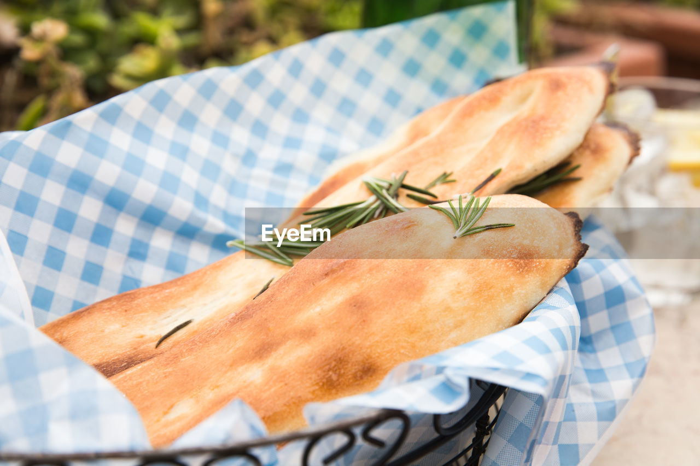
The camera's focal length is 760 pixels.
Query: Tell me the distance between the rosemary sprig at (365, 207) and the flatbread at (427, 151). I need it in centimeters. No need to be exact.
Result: 6 cm.
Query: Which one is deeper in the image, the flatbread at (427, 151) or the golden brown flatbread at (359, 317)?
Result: The flatbread.
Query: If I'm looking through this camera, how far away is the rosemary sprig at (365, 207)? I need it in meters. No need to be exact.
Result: 0.38 m.
